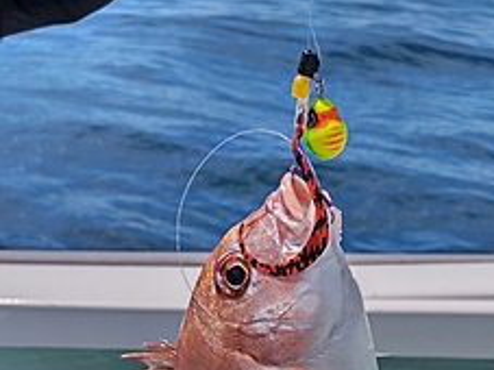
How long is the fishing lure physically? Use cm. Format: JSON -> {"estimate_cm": 5.5}
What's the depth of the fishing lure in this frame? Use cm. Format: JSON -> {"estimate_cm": 78.8}
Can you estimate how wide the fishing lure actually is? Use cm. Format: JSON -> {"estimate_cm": 2.1}
